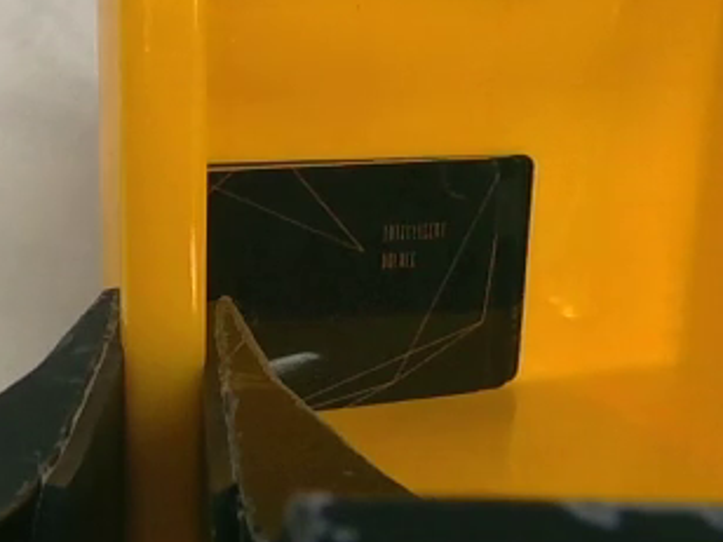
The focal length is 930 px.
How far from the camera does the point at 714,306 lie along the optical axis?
9.22 inches

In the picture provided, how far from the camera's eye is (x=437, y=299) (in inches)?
8.14

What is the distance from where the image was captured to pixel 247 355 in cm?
11.5

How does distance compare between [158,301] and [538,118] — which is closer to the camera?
[158,301]

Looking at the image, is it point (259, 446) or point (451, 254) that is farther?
point (451, 254)

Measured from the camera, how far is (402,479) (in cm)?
18.2

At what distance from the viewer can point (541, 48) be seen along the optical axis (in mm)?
207

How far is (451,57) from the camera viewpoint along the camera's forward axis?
0.652 ft

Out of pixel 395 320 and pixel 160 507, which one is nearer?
pixel 160 507

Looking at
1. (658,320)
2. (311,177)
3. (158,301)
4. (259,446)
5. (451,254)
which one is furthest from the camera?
(658,320)

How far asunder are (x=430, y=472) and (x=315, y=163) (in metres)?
0.06

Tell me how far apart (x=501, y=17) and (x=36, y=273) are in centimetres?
13.6

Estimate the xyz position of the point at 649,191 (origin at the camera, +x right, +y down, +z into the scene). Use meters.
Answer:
(0.066, -0.019, 0.229)

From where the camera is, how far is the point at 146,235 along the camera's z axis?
109 mm

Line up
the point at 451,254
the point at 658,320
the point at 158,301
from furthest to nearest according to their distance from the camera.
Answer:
the point at 658,320
the point at 451,254
the point at 158,301

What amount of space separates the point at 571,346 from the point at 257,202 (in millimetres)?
91

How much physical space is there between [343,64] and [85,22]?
10.4 cm

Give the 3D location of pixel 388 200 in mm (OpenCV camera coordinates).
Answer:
(5, -15, 195)

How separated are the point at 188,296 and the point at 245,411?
0.02m

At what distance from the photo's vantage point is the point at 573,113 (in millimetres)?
216

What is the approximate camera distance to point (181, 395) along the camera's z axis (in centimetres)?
11.6

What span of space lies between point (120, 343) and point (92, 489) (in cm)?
2.9

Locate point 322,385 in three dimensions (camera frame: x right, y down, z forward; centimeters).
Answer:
(-0.9, 2.4, 19.8)
